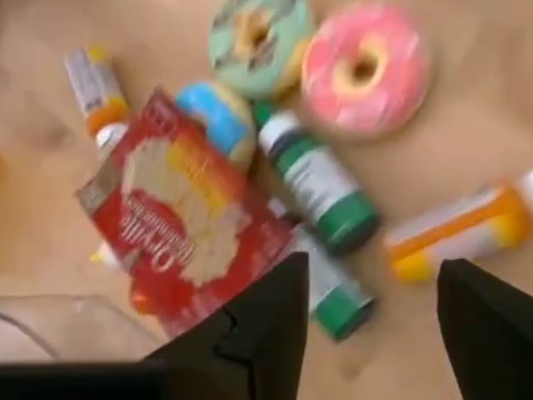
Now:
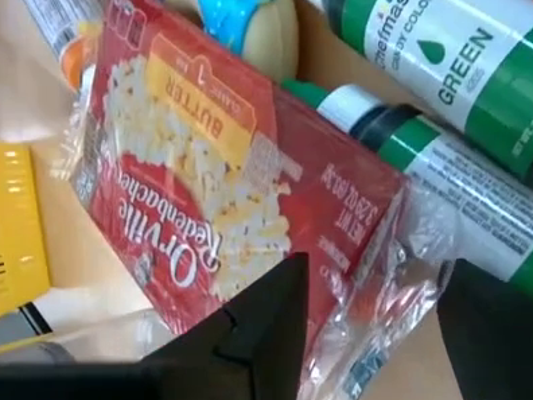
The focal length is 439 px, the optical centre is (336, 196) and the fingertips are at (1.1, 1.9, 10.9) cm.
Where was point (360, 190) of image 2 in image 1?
[276, 234]
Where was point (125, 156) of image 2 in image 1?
[138, 190]
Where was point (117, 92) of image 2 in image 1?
[142, 153]
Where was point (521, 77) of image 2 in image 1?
[337, 213]
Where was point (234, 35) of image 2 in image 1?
[226, 149]
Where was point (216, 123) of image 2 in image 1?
[208, 189]
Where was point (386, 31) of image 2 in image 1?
[294, 178]
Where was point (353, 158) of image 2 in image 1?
[275, 221]
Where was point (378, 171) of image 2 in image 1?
[285, 228]
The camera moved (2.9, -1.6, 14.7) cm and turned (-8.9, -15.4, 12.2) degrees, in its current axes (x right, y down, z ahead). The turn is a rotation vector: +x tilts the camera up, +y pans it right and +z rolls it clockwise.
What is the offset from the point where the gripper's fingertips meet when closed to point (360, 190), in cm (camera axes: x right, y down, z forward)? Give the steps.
In image 1: (276, 234)
Lens distortion: small, but there's too little parallax to triangulate reliably
Depth ≈ 10.6 cm
Right of the camera = (x - centre x) × depth / focal length = (360 - 336) × 10.6 / 439 = 0.6 cm
Down from the camera = (y - centre y) × depth / focal length = (190 - 196) × 10.6 / 439 = -0.1 cm
Offset = (right, down, depth) - fingertips = (0.6, -0.1, 10.6) - (1.1, 1.9, 10.9) = (-0.5, -2.0, -0.3) cm
Between the fingers? no
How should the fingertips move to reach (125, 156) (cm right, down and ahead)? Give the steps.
In image 1: (138, 190)
Lens distortion: small
Without the rotation = (138, 190) rotated by (8.9, 15.4, -12.2) degrees = (262, 152)
Shift in x = 262 - 125 = 137 px
Pixels from centre = 262 - 336 = -74 px
Depth = (focal length × move right - pixels from centre × move ahead) / shift = (439 × 2.9 - (-74) × 14.7) / 137 = (1273.1 - (-1087.8)) / 137 = 2360.9 / 137 = 17.2 cm
Right of the camera = (x - centre x) × depth / focal length = (125 - 336) × 17.2 / 439 = -8.3 cm
Down from the camera = (y - centre y) × depth / focal length = (156 - 196) × 17.2 / 439 = -1.6 cm
Offset = (right, down, depth) - fingertips = (-8.3, -1.6, 17.2) - (1.1, 1.9, 10.9) = (-9.4, -3.5, 6.3) cm
Between the fingers? no
